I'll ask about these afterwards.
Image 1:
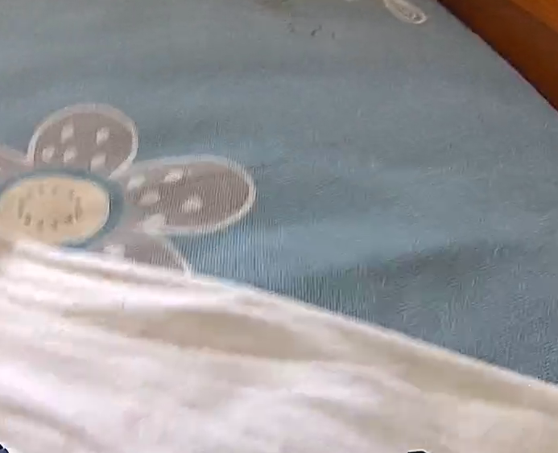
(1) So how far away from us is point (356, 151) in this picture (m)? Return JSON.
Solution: {"answer_m": 0.279}
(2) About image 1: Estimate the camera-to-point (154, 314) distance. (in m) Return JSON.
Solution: {"answer_m": 0.186}
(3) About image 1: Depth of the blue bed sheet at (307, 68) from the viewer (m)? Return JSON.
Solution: {"answer_m": 0.338}
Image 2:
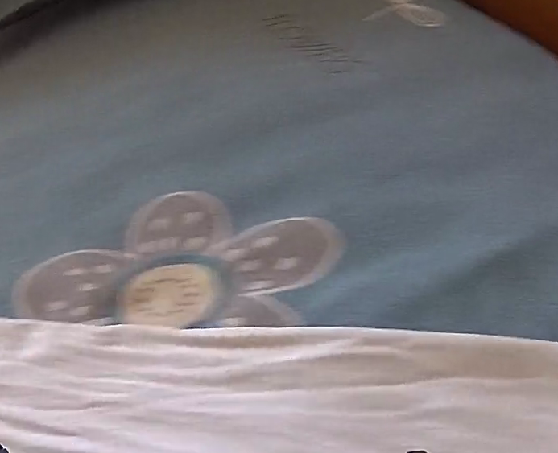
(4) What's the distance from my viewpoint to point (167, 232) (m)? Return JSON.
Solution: {"answer_m": 0.306}
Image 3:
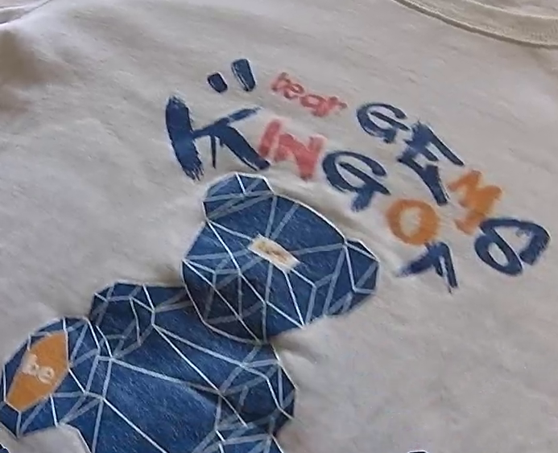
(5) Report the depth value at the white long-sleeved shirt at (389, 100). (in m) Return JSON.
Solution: {"answer_m": 0.228}
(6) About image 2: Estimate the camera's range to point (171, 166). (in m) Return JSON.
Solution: {"answer_m": 0.351}
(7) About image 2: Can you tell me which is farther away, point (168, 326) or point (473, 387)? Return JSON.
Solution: {"answer": "point (168, 326)"}
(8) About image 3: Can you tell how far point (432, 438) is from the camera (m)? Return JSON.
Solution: {"answer_m": 0.164}
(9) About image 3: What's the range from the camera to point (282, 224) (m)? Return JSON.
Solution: {"answer_m": 0.204}
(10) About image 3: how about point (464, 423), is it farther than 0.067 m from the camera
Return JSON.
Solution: {"answer": true}
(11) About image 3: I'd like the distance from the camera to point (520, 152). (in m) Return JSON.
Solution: {"answer_m": 0.212}
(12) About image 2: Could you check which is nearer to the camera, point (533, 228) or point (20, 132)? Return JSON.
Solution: {"answer": "point (533, 228)"}
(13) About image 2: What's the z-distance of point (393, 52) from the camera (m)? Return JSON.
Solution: {"answer_m": 0.418}
